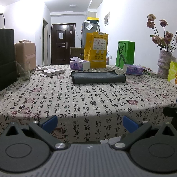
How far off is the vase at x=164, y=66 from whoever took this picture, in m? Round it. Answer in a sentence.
From where the picture was taken, the vase at x=164, y=66 is about 0.66 m away.
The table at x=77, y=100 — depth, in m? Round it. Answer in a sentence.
From where the picture was taken, the table at x=77, y=100 is about 0.34 m away.
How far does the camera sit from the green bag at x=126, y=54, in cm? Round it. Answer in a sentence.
The distance from the camera to the green bag at x=126, y=54 is 82 cm.
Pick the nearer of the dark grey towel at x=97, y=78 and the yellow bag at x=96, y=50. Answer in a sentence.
Between the dark grey towel at x=97, y=78 and the yellow bag at x=96, y=50, the one more in the foreground is the dark grey towel.
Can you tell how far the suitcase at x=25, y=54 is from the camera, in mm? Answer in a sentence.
The suitcase at x=25, y=54 is at a depth of 543 mm.
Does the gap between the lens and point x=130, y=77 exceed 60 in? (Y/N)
N
